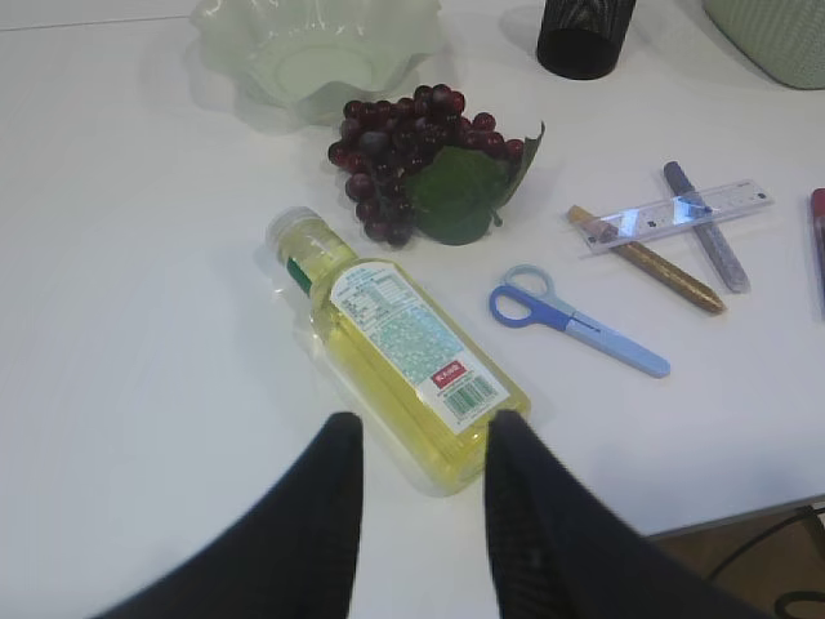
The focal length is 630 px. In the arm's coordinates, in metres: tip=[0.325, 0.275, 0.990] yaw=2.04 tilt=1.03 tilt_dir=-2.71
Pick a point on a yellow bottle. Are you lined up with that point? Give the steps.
Yellow bottle: at (393, 350)
Going straight down, the gripper lands: below the picture
Offset right in the picture ≈ -0.004 m
Offset up in the picture ≈ 0.134 m
Picture right, in the arm's axes = (cos(yaw), sin(yaw)) = (cos(2.04), sin(2.04)) = (-0.452, 0.892)
Picture up, in the arm's axes = (-sin(yaw), cos(yaw)) = (-0.892, -0.452)
Move = offset right × picture right + offset up × picture up = -0.004 × (-0.452, 0.892) + 0.134 × (-0.892, -0.452) = (-0.118, -0.064) m
Target = tip + move = (0.325, 0.275) + (-0.118, -0.064) = (0.207, 0.211) m
Length of the move = √((-0.118)² + (-0.064)²) = 0.134 m
Lined up (within 0.02 m)? 0.134 ≥ 0.02, so no
